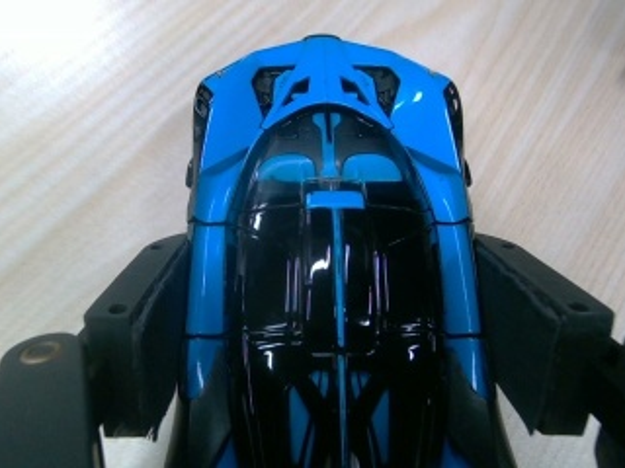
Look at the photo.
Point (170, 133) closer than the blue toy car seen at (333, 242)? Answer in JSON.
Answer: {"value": false}
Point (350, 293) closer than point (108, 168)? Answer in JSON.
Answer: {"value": true}
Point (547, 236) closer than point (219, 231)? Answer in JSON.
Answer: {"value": false}
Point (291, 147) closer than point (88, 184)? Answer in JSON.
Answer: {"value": true}
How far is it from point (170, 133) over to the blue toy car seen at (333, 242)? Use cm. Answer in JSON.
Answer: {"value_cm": 8.3}
